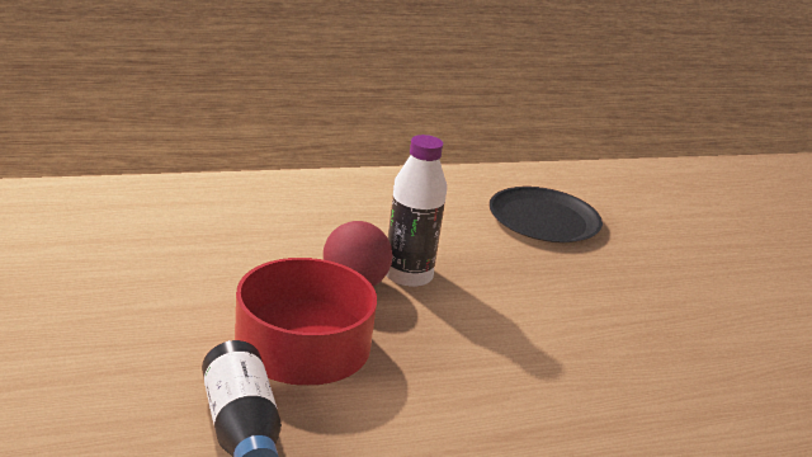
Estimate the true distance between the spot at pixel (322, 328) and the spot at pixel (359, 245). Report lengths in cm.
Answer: 8.7
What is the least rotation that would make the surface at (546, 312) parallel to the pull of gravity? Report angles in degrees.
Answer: 90
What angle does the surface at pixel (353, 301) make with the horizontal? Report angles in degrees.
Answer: 90
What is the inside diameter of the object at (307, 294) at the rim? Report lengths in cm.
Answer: 11.2
